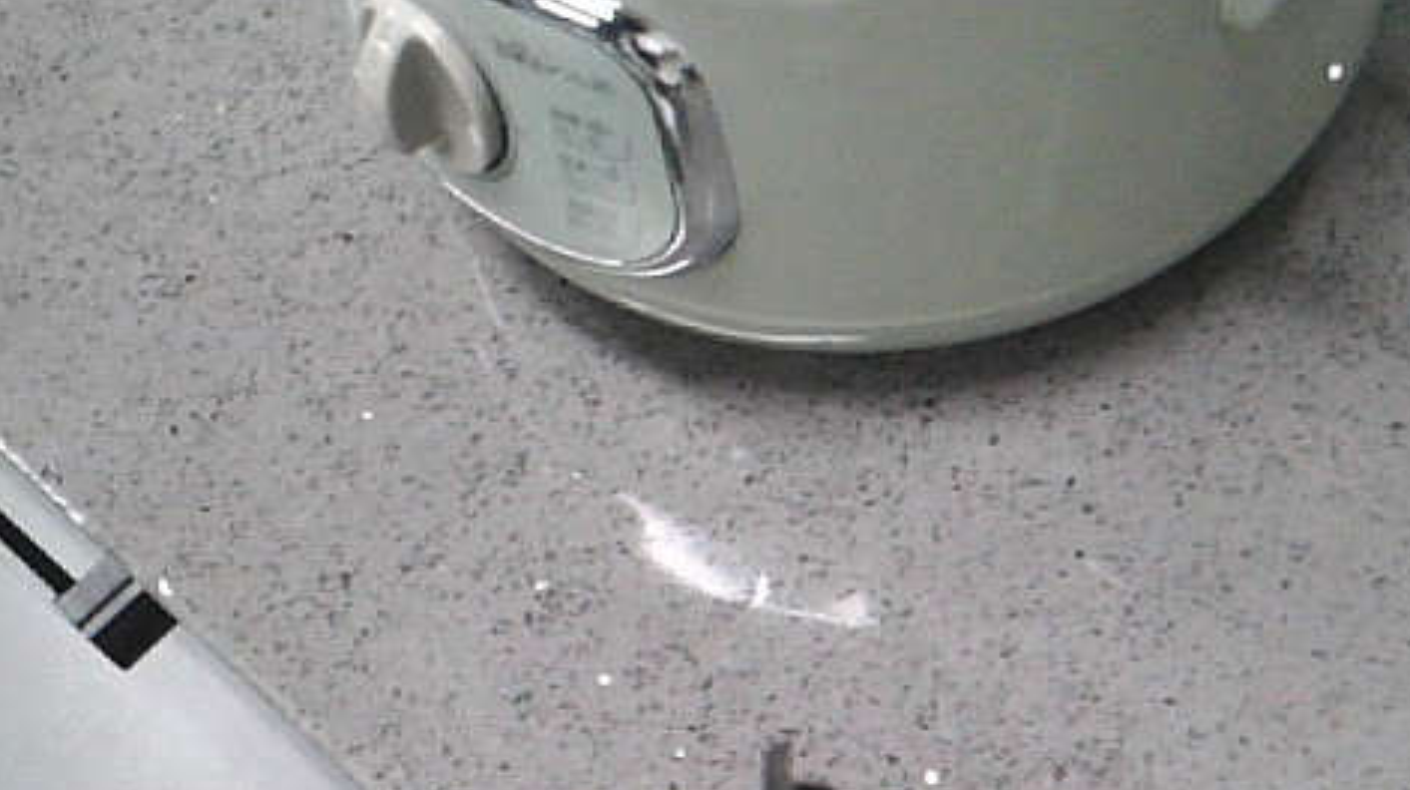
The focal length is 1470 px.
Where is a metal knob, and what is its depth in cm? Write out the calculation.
Position in the image: (426, 94)
Endpoints: (362, 35), (494, 166)
Apparent size = √((494 − 362)² + (166 − 35)²) = 186 px
Real size ≈ 3.7 cm
Distance = focal length × real size / apparent size = 1470 × 3.7 / 186 = 29.2 cm
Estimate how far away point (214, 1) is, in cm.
44.1
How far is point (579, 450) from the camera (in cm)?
35.1
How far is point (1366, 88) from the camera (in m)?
0.383
